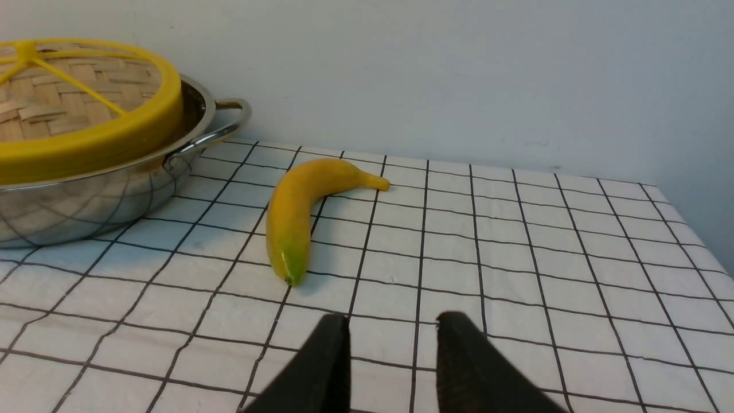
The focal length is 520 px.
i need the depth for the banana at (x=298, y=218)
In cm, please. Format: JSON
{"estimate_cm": 40.4}
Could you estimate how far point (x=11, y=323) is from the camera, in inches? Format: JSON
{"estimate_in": 12.8}
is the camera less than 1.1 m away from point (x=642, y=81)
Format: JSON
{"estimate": true}
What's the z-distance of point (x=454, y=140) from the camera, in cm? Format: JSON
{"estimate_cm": 56.7}
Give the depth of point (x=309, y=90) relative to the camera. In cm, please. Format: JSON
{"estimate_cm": 54.7}
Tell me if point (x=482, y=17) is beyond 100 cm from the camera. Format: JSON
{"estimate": false}
